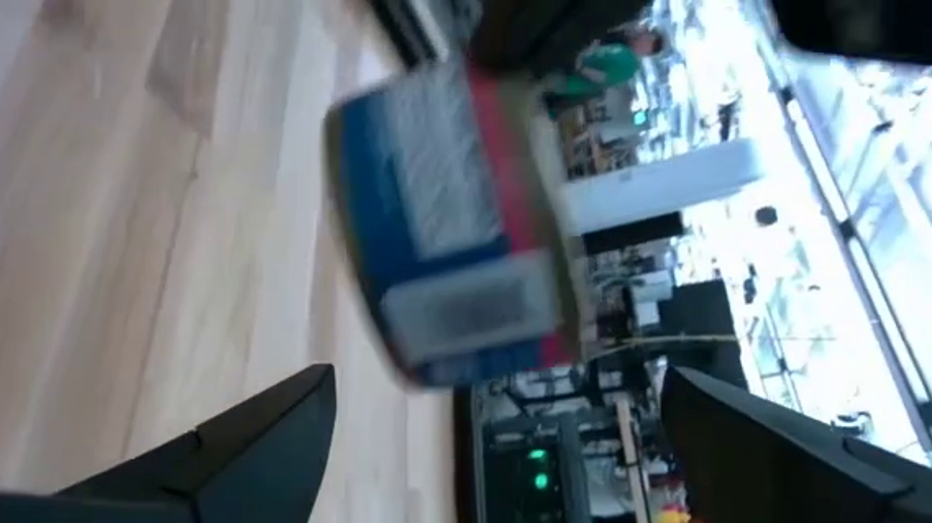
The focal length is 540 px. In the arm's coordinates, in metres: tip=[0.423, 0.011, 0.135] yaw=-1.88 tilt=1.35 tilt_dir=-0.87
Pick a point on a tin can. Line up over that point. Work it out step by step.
Tin can: pixel (461, 253)
Going straight down, the gripper lands at: (15, 474)
Gap right in the image ≈ -0.020 m, after correcting for the viewing angle (in raw pixels, the point is right of the landing spot)
Gap up in the image ≈ 0.021 m
Image right, in the arm's axes = (cos(yaw), sin(yaw)) = (cos(-1.88), sin(-1.88)) = (-0.304, -0.953)
Image up, in the arm's axes = (-sin(yaw), cos(yaw)) = (0.953, -0.304)
Move = gap right × image right + gap up × image up = -0.020 × (-0.304, -0.953) + 0.021 × (0.953, -0.304) = (0.026, 0.013) m
Goal = tip + move = (0.423, 0.011) + (0.026, 0.013) = (0.449, 0.024) m
Length of the move = √(0.026² + 0.013²) = 0.029 m
Lined up already (within 0.02 m)? 0.029 ≥ 0.02, so no
